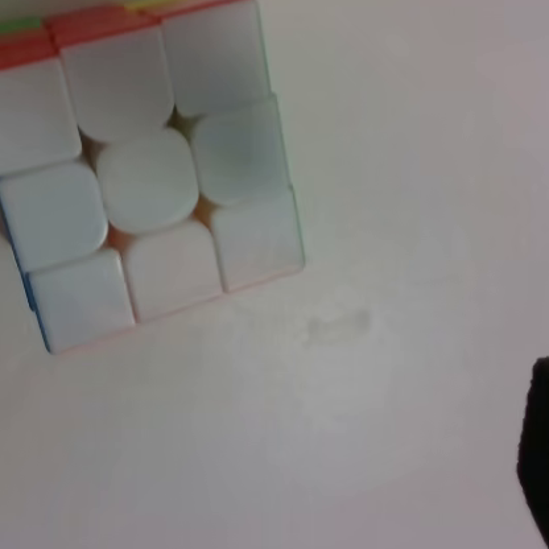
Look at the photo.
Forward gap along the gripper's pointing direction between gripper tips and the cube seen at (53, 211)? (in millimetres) 39 millimetres
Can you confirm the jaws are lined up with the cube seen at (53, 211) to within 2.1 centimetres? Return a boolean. false
